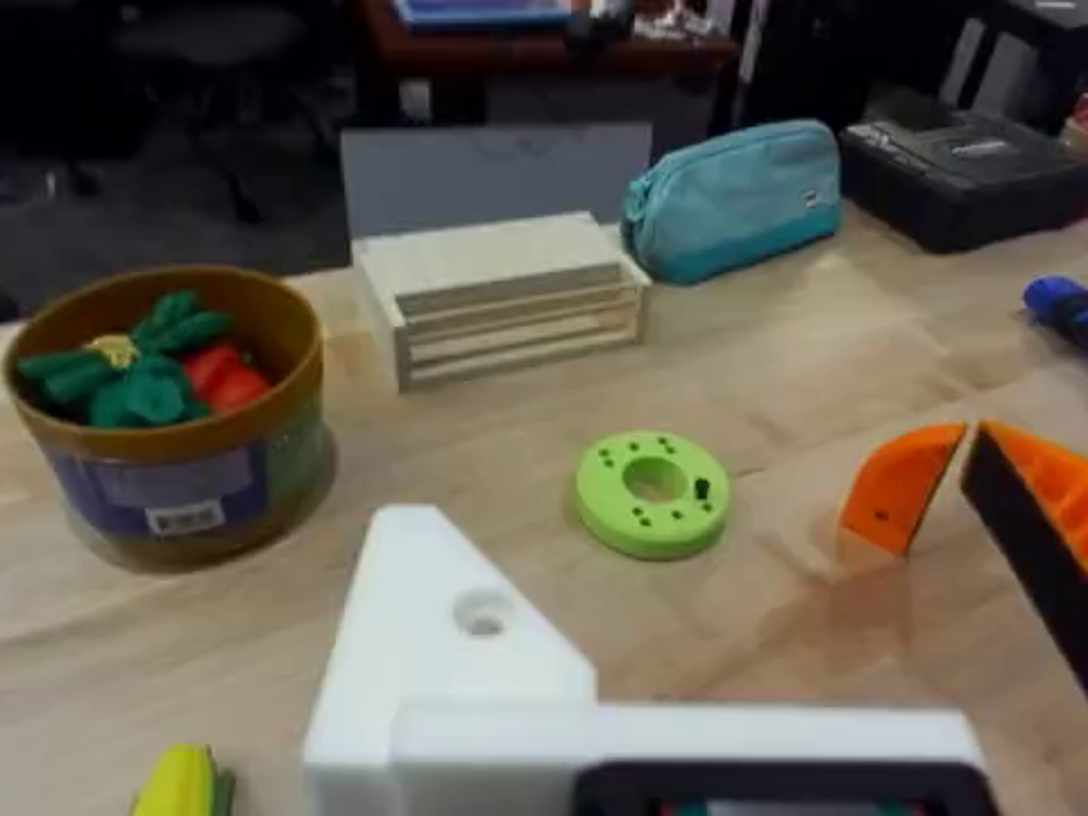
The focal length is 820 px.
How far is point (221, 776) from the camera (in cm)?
33.5
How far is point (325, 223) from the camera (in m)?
2.43
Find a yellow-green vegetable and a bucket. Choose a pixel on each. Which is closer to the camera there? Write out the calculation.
Yellow-green vegetable: pixel (180, 780), depth: about 30.9 cm
Bucket: pixel (171, 409), depth: about 37.2 cm
Comparison: 30.9 < 37.2
Answer: yellow-green vegetable
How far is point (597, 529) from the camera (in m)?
0.45
